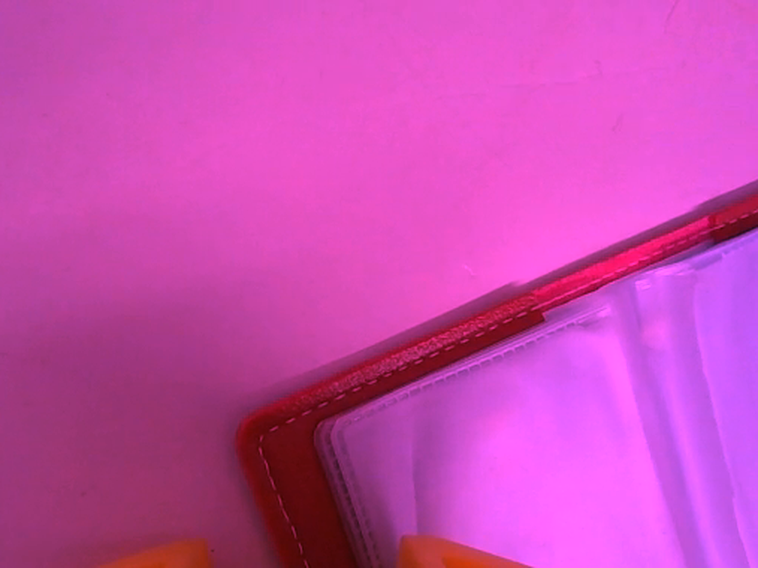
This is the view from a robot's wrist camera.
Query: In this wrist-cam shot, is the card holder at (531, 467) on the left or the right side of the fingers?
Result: right
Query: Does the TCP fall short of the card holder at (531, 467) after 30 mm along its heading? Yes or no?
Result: no
